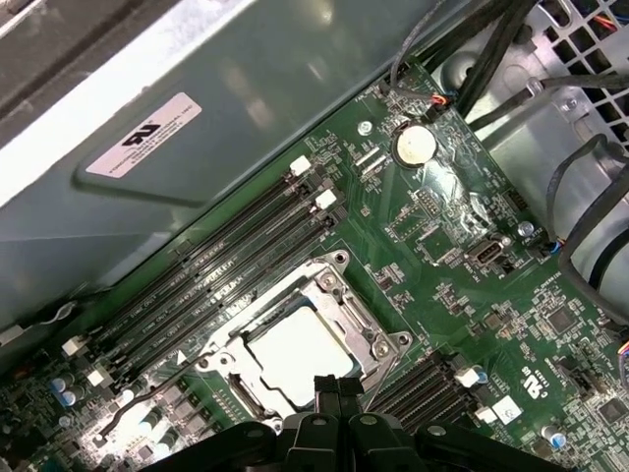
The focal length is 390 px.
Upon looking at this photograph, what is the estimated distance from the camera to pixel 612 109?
0.20 metres

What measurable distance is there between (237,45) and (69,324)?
0.19m

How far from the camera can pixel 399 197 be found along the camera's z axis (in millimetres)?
206

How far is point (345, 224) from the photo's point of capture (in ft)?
0.68

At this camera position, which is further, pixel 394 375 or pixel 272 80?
pixel 394 375

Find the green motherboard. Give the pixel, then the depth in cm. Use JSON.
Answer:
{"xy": [472, 296], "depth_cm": 20.8}

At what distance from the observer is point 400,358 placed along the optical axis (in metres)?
0.21

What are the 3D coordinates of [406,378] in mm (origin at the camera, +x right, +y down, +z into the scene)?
(49, 73, 207)

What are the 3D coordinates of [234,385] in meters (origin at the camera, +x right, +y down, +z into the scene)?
(-0.043, 0.077, 0.207)

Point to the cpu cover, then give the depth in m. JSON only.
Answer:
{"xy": [356, 313], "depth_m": 0.203}

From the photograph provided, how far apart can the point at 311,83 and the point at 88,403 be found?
0.673 ft

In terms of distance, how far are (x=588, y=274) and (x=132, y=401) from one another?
26.4 centimetres

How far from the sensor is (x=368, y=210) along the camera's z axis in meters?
0.21

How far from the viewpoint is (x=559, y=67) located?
21.0cm

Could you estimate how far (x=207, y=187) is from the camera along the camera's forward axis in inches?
6.95

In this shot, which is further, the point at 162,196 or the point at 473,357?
the point at 473,357

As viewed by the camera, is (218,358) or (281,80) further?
(218,358)

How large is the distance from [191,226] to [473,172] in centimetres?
15.3

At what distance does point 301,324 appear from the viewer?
7.93 inches
